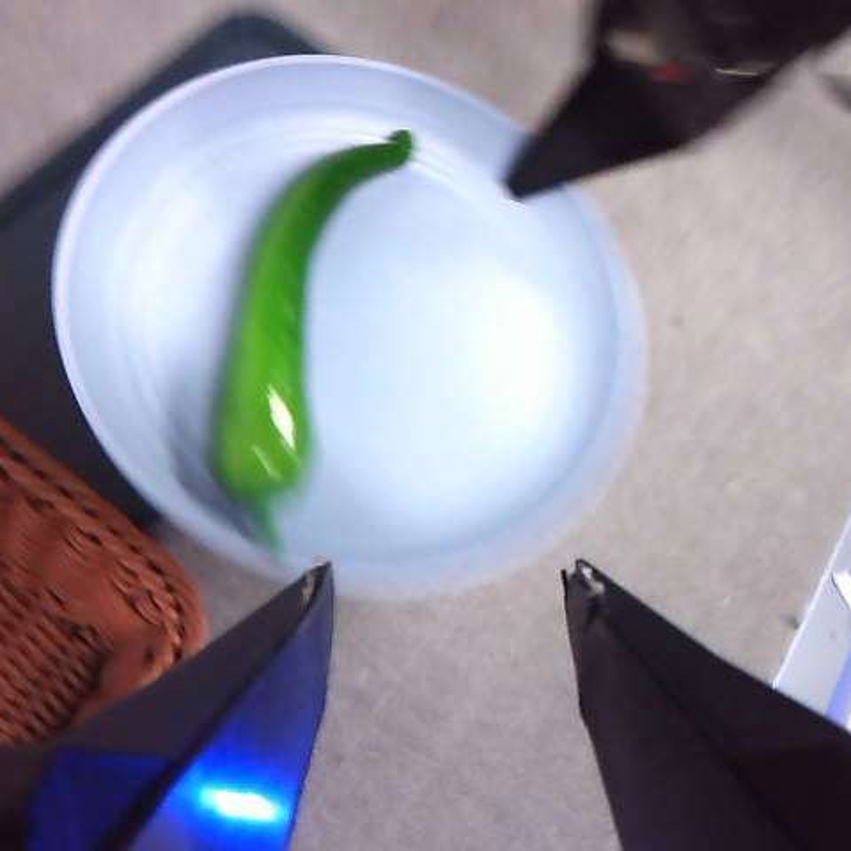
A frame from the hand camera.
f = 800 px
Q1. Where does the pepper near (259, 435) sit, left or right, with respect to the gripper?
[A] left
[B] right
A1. [A]

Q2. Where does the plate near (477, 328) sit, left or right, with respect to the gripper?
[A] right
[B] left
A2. [A]

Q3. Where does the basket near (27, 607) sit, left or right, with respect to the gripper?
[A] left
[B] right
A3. [A]

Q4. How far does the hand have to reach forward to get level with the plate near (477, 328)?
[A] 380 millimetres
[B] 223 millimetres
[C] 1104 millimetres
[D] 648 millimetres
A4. [B]

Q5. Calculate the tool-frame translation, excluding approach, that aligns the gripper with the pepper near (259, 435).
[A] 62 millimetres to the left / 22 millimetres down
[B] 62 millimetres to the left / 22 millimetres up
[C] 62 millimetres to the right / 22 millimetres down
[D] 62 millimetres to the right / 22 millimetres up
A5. [A]

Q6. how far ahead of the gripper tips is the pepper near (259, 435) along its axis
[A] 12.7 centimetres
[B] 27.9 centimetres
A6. [A]

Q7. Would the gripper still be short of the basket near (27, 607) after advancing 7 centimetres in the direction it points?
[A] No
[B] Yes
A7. [B]

